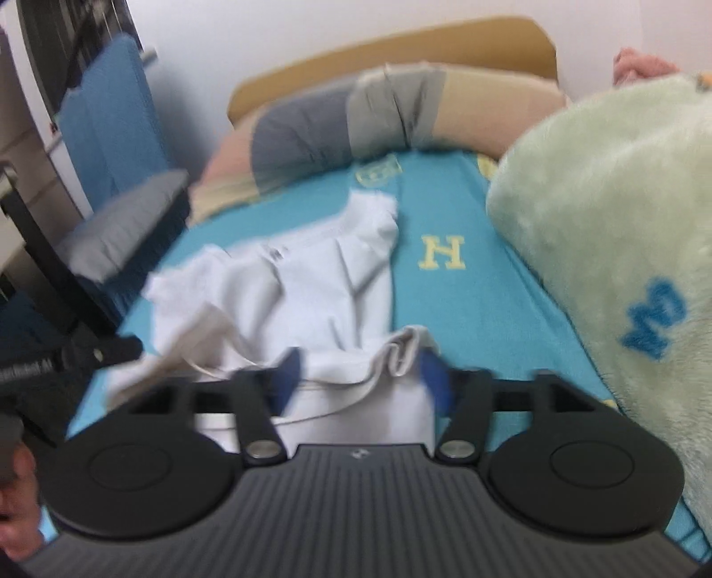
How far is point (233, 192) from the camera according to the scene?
493 millimetres

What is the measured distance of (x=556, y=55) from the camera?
0.557m

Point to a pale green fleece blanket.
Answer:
(613, 248)

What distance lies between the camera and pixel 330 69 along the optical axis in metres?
0.661

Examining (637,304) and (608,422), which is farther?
(637,304)

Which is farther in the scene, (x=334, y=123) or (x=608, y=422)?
(x=334, y=123)

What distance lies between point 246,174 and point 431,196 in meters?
0.294

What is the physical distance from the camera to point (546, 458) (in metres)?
0.049

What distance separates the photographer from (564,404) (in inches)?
2.86

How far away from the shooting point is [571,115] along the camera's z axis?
0.187m

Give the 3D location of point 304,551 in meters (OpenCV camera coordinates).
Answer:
(-0.008, 0.038, 0.033)

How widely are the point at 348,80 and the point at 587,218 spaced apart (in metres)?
0.494

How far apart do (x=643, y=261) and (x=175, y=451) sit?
0.214 meters

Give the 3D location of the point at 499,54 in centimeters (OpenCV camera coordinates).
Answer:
(30.8, -50.0, 57.4)

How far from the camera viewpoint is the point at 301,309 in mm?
247

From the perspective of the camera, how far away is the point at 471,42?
1.909ft

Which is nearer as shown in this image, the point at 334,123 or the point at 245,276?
the point at 245,276

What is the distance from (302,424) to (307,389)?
2.0 centimetres
